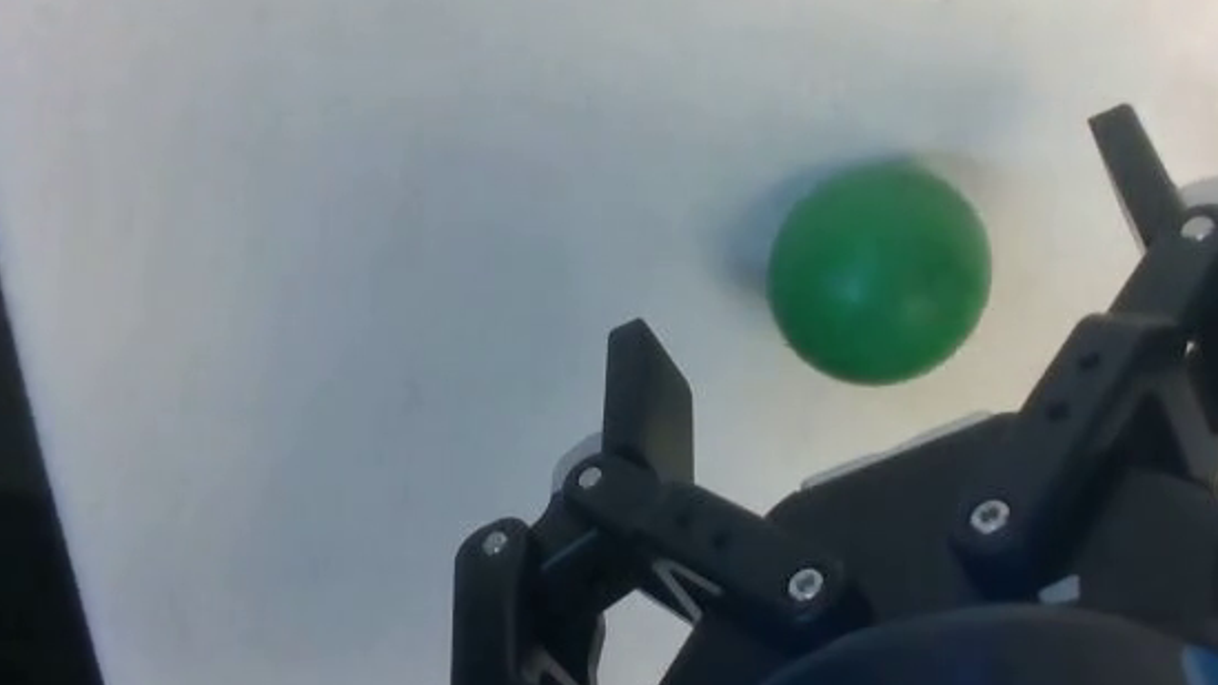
The span of the ball at (x=879, y=273) from edge to edge is 4.4 cm.
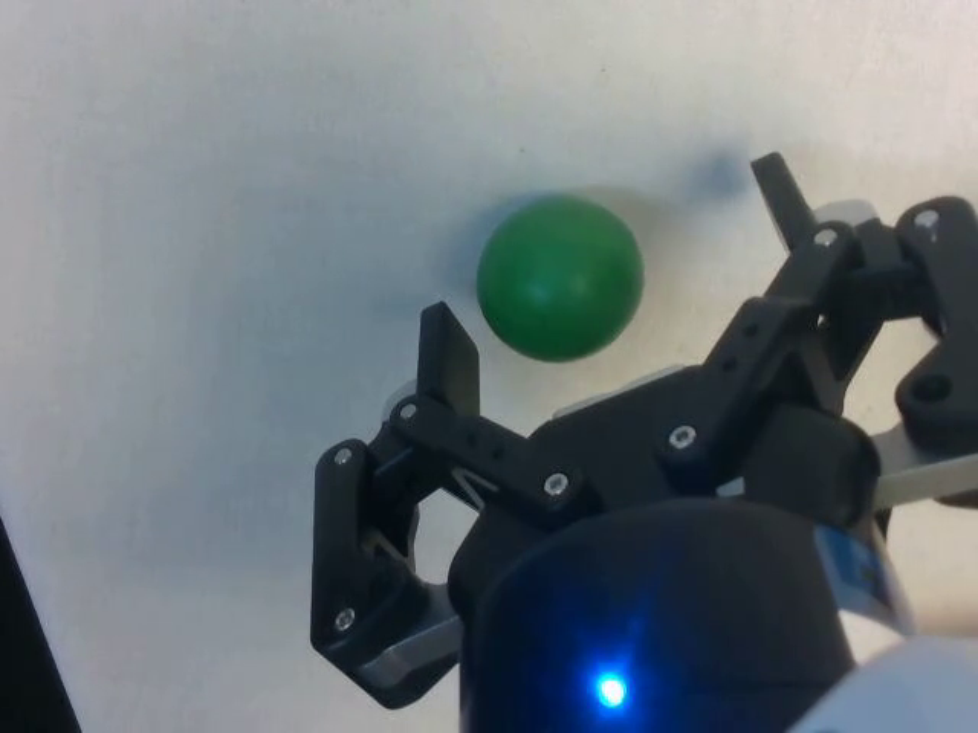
The span of the green ball at (x=558, y=278) from edge to edge is 4.3 cm.
